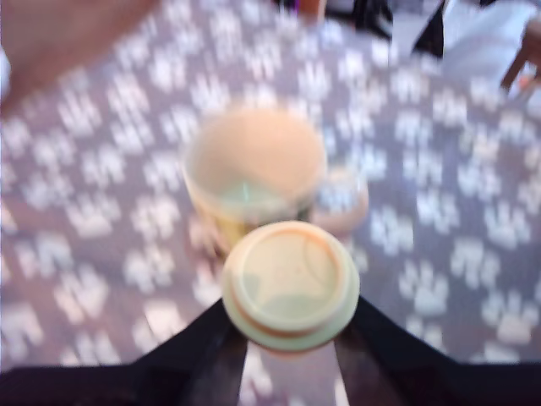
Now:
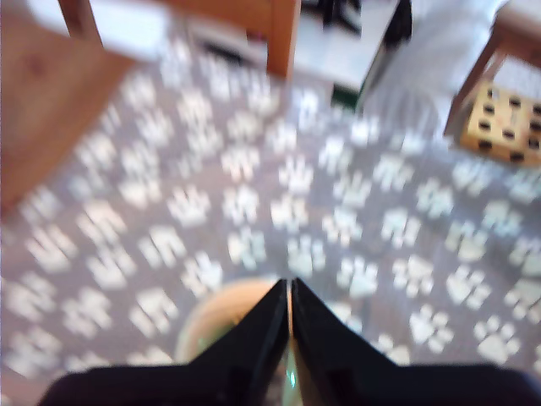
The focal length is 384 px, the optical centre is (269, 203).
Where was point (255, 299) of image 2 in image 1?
[264, 121]
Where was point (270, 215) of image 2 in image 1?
[286, 110]
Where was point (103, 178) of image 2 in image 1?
[134, 68]
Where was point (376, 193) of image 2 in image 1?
[392, 104]
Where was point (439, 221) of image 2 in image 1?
[454, 130]
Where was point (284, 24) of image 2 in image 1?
out of view
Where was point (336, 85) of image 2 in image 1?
hidden
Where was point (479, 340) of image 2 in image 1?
[488, 227]
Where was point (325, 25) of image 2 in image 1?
[357, 30]
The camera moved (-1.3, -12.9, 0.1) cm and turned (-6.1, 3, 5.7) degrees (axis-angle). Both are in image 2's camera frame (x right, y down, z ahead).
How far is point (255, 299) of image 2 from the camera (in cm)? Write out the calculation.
Match in image 1: (264, 121)
Lens distortion: small
Without the rotation = (264, 121) rotated by (6.1, -3, -5.7) degrees = (233, 79)
Parallax in y = 79 - 299 = -220 px
Pixels from centre = 79 - 203 = -124 px
Depth = (focal length * move down - pixels from centre * move ahead) / parallax = (384 * (-12.9) - (-124) * 0.1) / (-220) = (-4953.6 - (-12.4)) / (-220) = -4941.2 / (-220) = 22.5 cm
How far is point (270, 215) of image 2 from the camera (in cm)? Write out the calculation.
Match in image 1: (286, 110)
Lens distortion: small
Without the rotation = (286, 110) rotated by (6.1, -3, -5.7) degrees = (254, 65)
Parallax in y = 65 - 215 = -150 px
Pixels from centre = 65 - 203 = -138 px
Depth = (focal length * move down - pixels from centre * move ahead) / parallax = (384 * (-12.9) - (-138) * 0.1) / (-150) = (-4953.6 - (-13.8)) / (-150) = -4939.8 / (-150) = 32.9 cm
